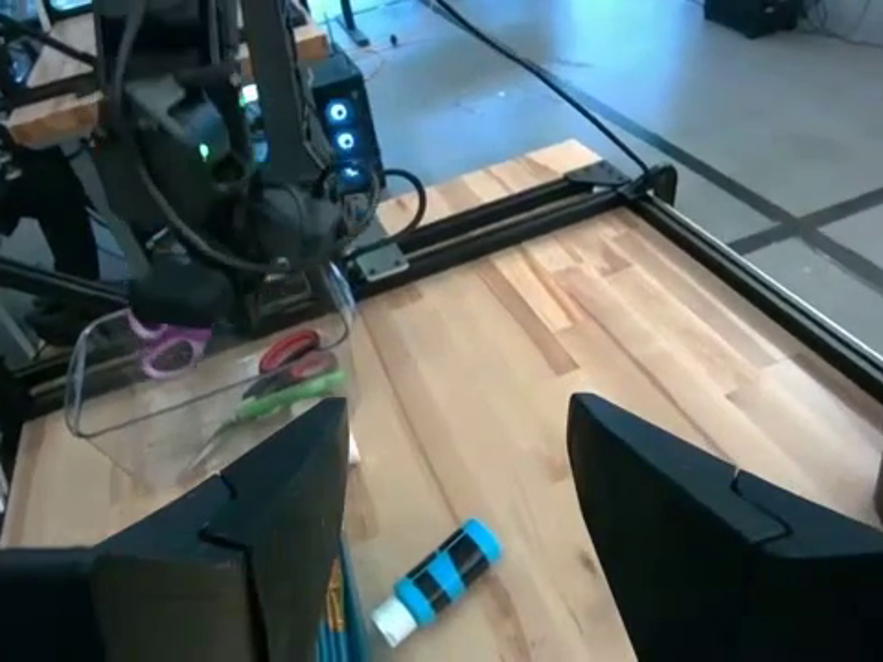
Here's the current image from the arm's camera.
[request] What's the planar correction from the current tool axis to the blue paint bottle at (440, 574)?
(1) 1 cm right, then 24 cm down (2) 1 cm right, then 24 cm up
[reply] 1
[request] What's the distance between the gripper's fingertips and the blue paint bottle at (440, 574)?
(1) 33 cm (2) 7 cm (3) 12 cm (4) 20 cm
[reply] 1
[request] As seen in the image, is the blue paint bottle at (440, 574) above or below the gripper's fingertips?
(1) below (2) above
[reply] 1
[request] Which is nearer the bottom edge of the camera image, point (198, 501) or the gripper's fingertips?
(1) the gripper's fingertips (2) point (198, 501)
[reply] 2
